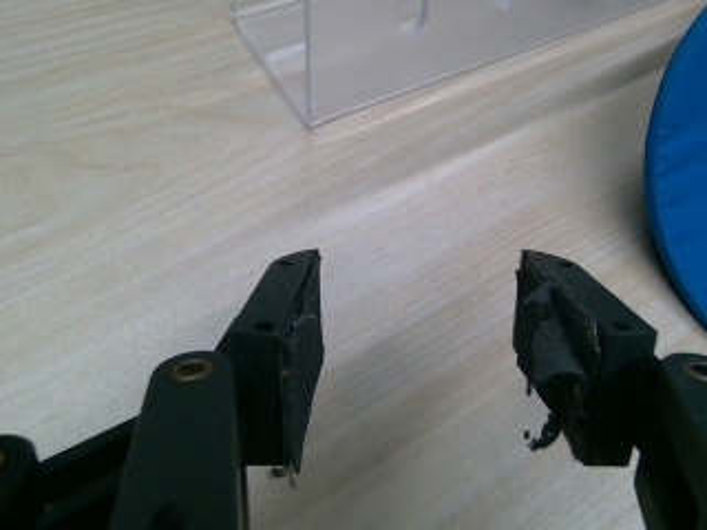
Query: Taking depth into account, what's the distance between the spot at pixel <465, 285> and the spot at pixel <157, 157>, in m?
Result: approximately 0.107 meters
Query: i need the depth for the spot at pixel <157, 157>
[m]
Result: approximately 0.159 meters
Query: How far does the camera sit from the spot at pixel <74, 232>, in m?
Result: approximately 0.144 meters
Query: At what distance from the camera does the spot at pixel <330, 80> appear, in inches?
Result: approximately 6.0 inches
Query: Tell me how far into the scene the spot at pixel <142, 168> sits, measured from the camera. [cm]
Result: approximately 15.6 centimeters
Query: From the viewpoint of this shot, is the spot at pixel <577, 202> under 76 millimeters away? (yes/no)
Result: no
